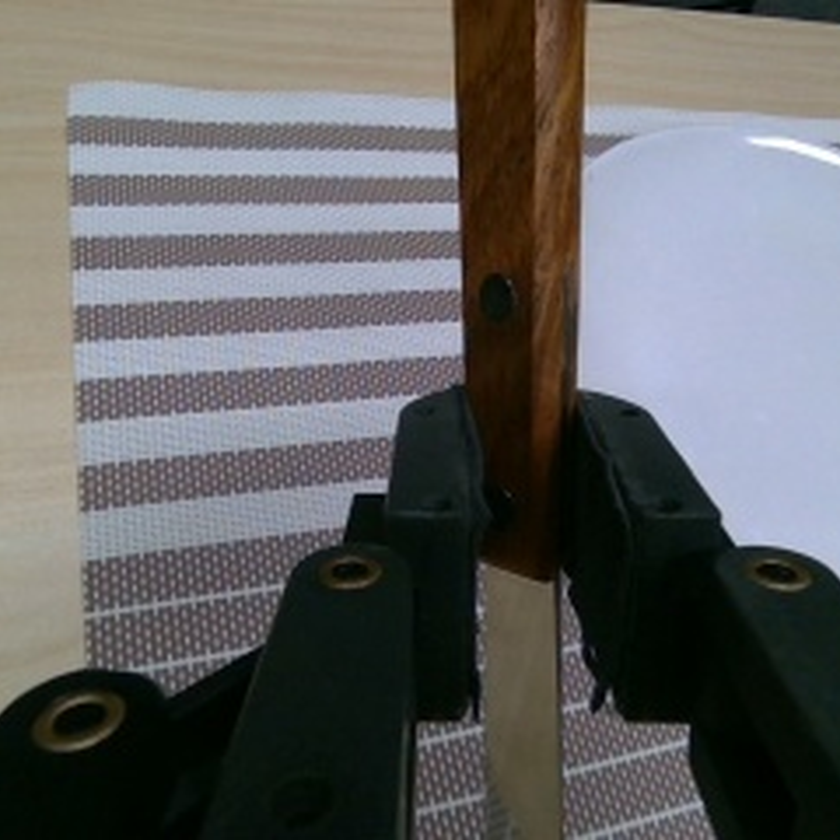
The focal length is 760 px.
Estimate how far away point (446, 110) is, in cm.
25.9
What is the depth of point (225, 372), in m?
0.191
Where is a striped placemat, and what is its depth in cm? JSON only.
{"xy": [264, 215], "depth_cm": 21.8}
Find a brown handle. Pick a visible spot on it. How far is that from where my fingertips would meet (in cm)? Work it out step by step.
Where the fingertips would meet: at (523, 470), depth ≈ 11.4 cm
Brown handle: at (526, 341), depth ≈ 9.1 cm
Ahead = object depth − fingertip depth = 9.1 − 11.4 = -2.3 cm
Right of the fingertips ≈ -0.1 cm
Down from the fingertips ≈ -1.7 cm
Total distance = √(ahead² + right² + down²) = √((-2.3)² + (-0.1)² + (-1.7)²) = 2.9 cm
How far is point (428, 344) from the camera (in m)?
0.209
